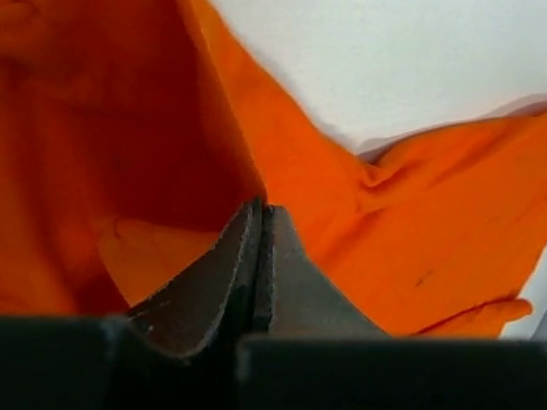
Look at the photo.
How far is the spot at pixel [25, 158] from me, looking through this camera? 177 mm or so.
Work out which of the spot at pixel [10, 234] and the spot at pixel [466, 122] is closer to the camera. The spot at pixel [10, 234] is nearer.
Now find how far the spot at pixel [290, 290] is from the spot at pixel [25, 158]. I get 116 mm.
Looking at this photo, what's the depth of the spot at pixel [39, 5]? 157 mm.
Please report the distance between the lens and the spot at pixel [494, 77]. Somewhere near 365 mm.
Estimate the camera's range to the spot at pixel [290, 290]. The depth is 92 mm.
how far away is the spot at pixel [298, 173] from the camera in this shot The camera is 260 mm from the spot at pixel [298, 173].
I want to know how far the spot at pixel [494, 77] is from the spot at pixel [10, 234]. It comes to 293 mm.
